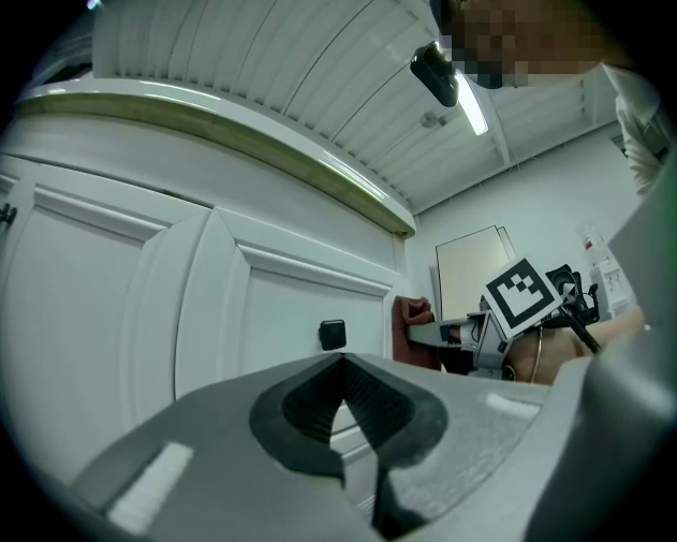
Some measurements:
How far does the spot at pixel (241,240) sit from the spot at pixel (216,324)? Answer in centimeters. Use a full sentence. -> distance from the spot at pixel (216,324) to the spot at pixel (241,240) is roughly 7.8 cm
How much distance separates the camera from the spot at pixel (216,324)? Answer in centimeters. Use a full sentence. -> The spot at pixel (216,324) has a depth from the camera of 11.1 cm.
Which is at less depth: the spot at pixel (215,361) or the spot at pixel (283,348)? Use a full sentence. -> In the depth comparison of the spot at pixel (215,361) and the spot at pixel (283,348), the closer one is the spot at pixel (215,361).
What's the z-distance of the spot at pixel (226,374) from the camera? Answer in centimeters. Use a full sentence. -> In this image, the depth of the spot at pixel (226,374) is roughly 10.4 cm.
Which is the closer of the two, the spot at pixel (428,257) or the spot at pixel (241,240)? Use a full sentence. -> Measured from the camera, the closer of the spot at pixel (428,257) and the spot at pixel (241,240) is the spot at pixel (241,240).
